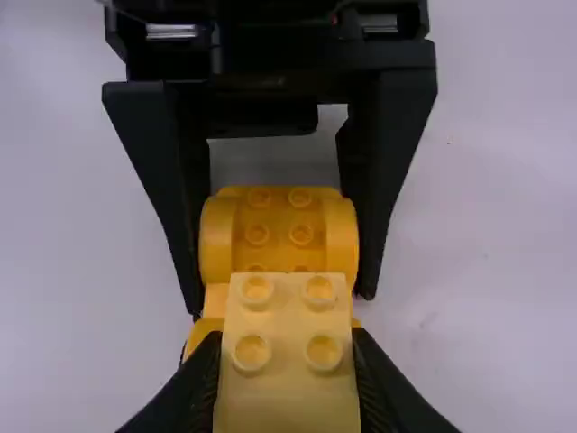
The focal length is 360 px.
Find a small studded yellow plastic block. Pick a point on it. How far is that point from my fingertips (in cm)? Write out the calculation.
Where the fingertips would meet: pixel (292, 350), depth ≈ 9.5 cm
Small studded yellow plastic block: pixel (287, 372), depth ≈ 8.0 cm
Ahead = object depth - fingertip depth = 8.0 - 9.5 = -1.5 cm
Right of the fingertips ≈ -0.1 cm
Down from the fingertips ≈ -0.1 cm
Straight-line distance = √(ahead² + right² + down²) = √((-1.5)² + (-0.1)² + (-0.1)²) = 1.5 cm
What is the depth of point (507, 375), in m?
0.130
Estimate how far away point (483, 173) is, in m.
0.174
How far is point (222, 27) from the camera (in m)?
0.100
